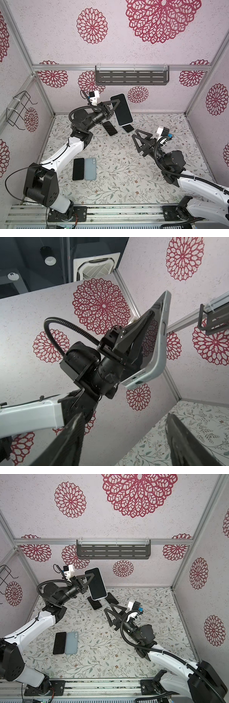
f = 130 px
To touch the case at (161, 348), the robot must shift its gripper four centimetres to the right, three centimetres up and five centimetres forward.
